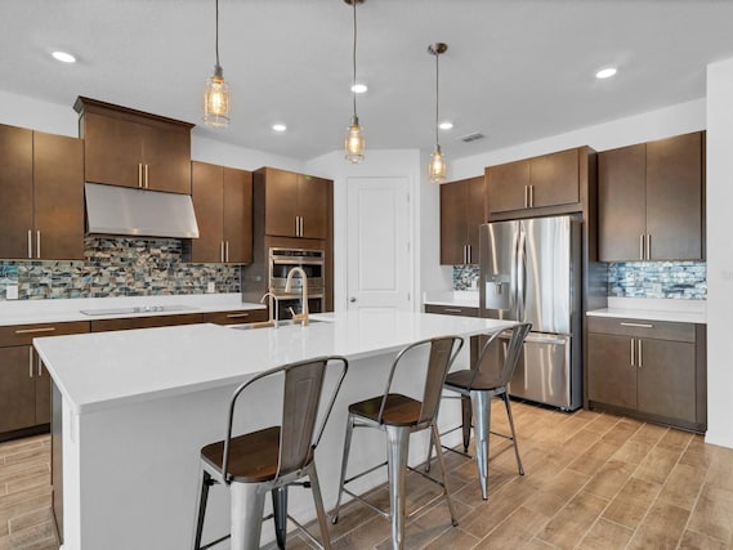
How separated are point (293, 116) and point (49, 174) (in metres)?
2.04

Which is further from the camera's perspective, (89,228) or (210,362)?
(89,228)

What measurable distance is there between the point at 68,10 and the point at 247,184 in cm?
235

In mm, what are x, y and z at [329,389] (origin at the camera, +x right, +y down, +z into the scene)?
(-184, 562, 2106)

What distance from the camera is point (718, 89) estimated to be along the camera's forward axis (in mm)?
3028

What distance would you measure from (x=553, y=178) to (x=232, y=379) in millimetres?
3692

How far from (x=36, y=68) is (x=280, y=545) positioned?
347cm

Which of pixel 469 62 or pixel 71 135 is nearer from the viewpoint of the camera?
pixel 469 62

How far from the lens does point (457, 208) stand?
5183 millimetres

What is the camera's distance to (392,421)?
182cm

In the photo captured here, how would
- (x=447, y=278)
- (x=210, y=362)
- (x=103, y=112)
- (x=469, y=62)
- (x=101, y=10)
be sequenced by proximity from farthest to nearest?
(x=447, y=278)
(x=103, y=112)
(x=469, y=62)
(x=101, y=10)
(x=210, y=362)

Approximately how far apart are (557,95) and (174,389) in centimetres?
362

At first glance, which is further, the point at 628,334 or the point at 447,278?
the point at 447,278

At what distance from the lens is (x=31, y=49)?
8.99ft

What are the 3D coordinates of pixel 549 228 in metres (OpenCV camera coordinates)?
(1.61, -0.41, 3.84)

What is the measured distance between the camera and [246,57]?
288 centimetres

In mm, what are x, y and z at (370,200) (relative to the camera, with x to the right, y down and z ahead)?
(43, -879, 5076)

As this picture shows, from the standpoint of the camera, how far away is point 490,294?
4.28 metres

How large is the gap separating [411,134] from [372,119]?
0.62 m

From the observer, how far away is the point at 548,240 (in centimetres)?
385

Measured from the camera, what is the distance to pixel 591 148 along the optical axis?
4.00 m

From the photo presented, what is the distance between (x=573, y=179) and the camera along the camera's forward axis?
155 inches

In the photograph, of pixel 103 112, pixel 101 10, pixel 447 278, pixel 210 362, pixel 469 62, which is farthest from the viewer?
pixel 447 278
